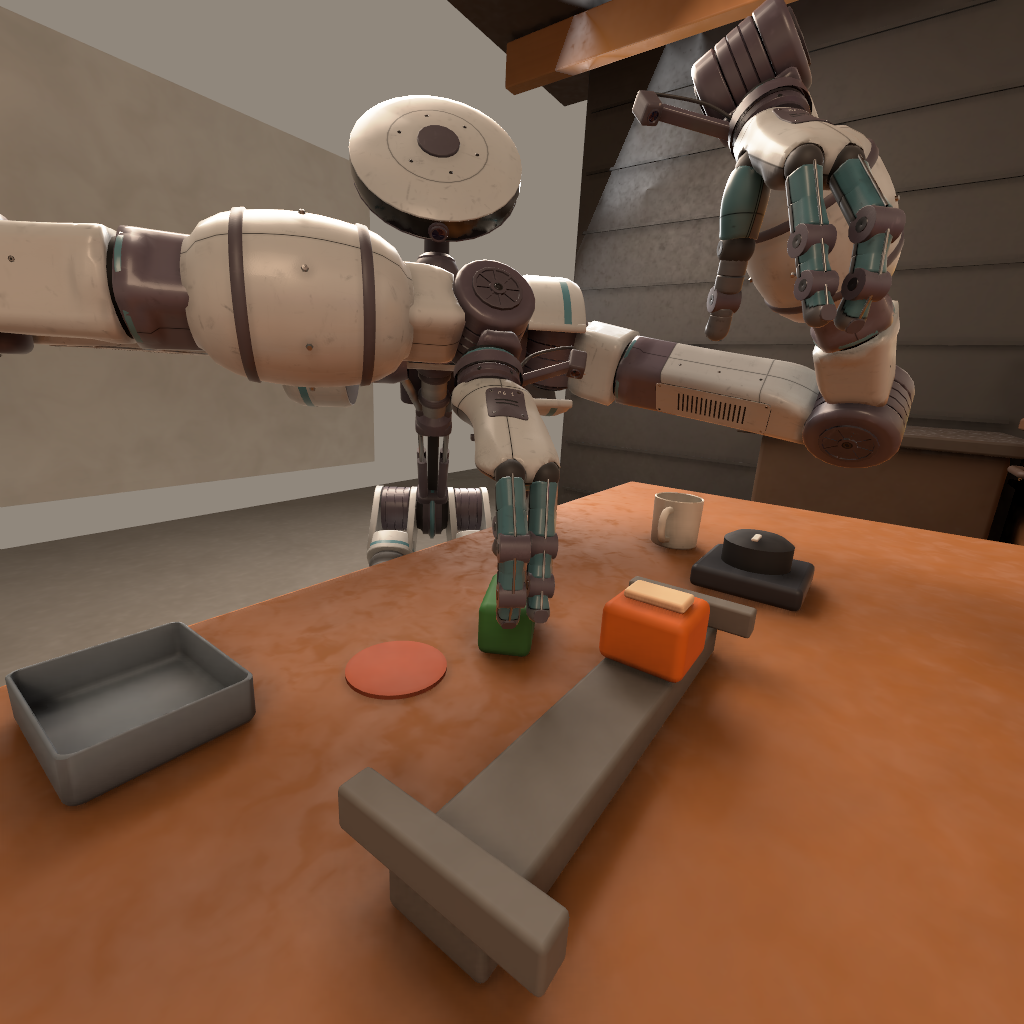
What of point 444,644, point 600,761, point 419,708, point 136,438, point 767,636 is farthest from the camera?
point 136,438

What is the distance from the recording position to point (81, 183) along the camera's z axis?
137.06 inches

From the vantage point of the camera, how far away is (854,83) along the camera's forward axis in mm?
2467

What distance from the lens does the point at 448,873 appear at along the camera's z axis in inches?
8.04

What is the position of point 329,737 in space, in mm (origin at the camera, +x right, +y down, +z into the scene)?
(-128, 158, 354)

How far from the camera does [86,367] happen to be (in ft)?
12.101

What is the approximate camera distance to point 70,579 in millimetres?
2407

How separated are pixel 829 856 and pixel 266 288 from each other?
51.8 cm

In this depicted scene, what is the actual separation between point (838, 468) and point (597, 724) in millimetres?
2212

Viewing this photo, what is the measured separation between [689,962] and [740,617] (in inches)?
11.30

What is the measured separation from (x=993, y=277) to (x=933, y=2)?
1253 millimetres

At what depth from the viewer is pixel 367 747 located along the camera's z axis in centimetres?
34.6

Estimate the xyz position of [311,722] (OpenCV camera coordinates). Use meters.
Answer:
(-0.146, 0.153, 0.368)

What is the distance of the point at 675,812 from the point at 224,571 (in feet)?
9.117

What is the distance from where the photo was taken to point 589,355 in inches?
32.43

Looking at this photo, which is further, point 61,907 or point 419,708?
point 419,708

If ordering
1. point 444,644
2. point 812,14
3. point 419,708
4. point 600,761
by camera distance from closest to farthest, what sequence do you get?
point 600,761 → point 419,708 → point 444,644 → point 812,14

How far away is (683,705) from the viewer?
0.410m

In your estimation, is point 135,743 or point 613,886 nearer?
point 613,886

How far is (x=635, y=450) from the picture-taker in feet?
11.297

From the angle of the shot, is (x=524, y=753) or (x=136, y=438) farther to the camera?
(x=136, y=438)

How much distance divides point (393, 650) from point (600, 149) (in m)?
3.766

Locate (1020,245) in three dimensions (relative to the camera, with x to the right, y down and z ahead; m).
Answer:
(2.256, -1.183, 2.240)
